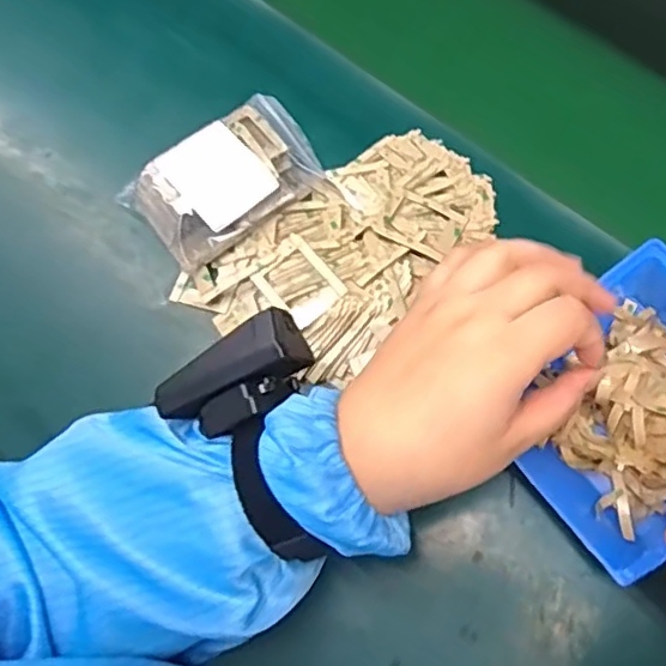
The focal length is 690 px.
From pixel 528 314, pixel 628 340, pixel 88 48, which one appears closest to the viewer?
pixel 528 314

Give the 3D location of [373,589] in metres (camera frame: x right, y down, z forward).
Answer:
(0.025, 0.137, 0.378)

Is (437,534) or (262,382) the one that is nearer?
(262,382)

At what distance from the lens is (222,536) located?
318 mm

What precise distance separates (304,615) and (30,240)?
295mm

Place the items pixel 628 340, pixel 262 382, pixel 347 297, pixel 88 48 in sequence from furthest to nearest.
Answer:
pixel 88 48 > pixel 347 297 > pixel 628 340 > pixel 262 382

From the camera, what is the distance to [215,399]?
0.34 m

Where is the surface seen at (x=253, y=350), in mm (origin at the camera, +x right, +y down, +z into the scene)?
(-33, 7, 331)

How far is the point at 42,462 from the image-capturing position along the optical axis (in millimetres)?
343

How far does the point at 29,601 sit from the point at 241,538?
0.09 metres

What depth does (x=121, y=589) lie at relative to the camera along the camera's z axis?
31.5 cm

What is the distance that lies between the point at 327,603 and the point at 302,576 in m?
0.05

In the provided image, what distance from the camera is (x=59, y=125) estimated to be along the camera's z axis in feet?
1.71

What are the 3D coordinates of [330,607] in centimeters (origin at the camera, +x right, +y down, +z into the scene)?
(0.2, 14.6, 37.9)

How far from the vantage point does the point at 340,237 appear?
0.43 meters

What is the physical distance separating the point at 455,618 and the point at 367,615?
0.154ft

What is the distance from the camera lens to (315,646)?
374 mm

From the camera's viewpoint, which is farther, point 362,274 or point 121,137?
point 121,137

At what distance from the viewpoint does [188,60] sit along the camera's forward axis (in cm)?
55.2

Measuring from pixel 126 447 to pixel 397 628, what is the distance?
166 millimetres

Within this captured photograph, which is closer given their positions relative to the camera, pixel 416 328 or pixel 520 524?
pixel 416 328

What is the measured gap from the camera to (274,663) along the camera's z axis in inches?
14.76

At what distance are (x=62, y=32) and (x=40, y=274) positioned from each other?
20.5cm
